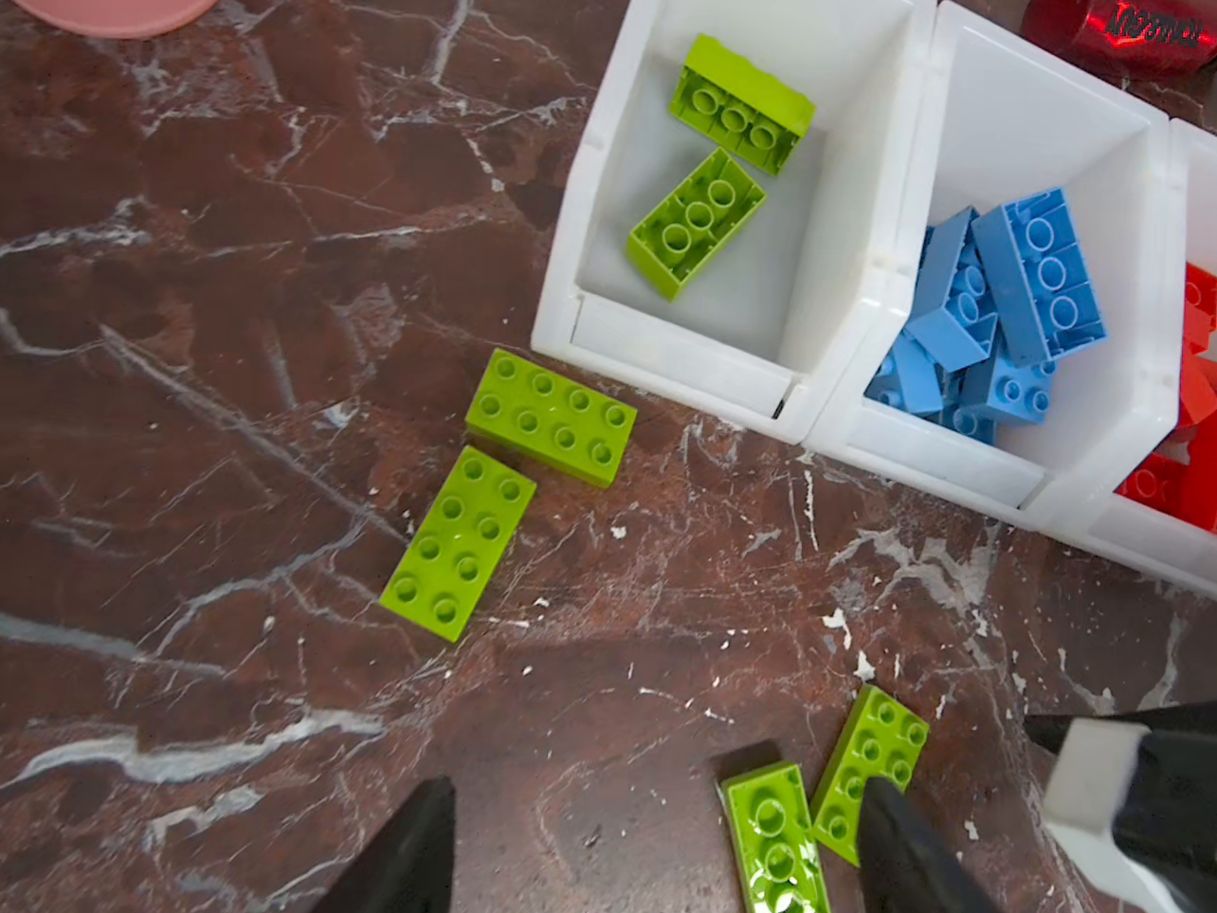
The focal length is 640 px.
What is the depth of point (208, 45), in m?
0.278
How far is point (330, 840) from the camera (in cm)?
23.3
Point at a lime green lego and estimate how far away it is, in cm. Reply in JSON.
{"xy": [768, 810], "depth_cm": 26.2}
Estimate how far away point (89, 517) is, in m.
0.235
